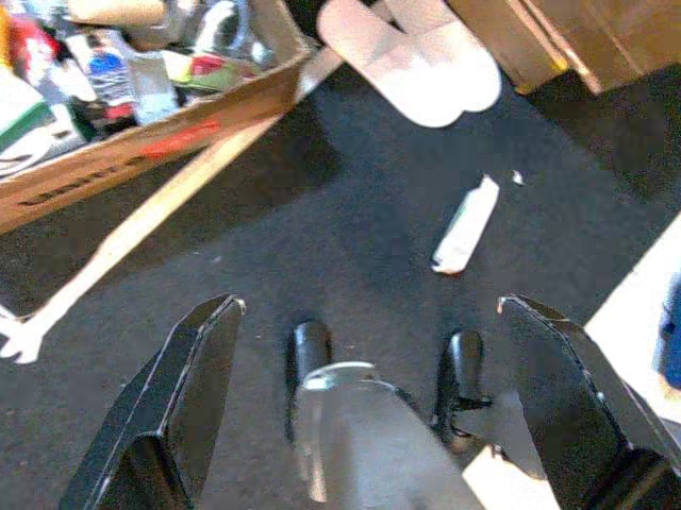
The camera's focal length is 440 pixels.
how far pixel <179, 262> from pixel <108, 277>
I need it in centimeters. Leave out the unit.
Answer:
9.8
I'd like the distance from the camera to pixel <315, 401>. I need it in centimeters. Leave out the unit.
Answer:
31.2
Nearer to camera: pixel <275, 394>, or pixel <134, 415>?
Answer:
pixel <134, 415>
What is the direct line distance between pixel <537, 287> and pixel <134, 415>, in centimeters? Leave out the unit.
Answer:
79.4
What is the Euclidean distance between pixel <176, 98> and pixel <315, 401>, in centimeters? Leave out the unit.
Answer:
42.5
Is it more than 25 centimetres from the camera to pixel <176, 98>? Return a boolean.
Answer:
True
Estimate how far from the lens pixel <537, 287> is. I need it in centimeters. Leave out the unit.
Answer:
76.7
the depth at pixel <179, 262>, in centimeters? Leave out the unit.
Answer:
63.2
